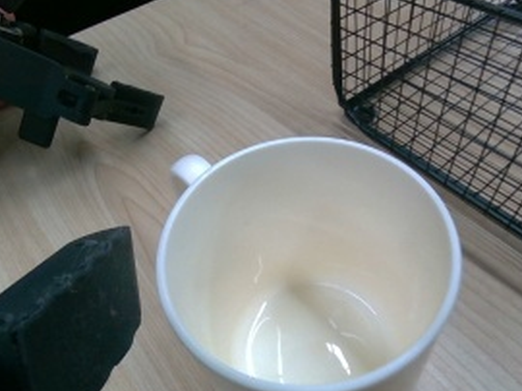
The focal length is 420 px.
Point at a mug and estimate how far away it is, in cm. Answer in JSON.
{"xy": [308, 254], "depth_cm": 17.9}
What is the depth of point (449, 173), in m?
0.231
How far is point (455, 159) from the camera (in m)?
0.249
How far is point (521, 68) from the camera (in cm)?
29.7
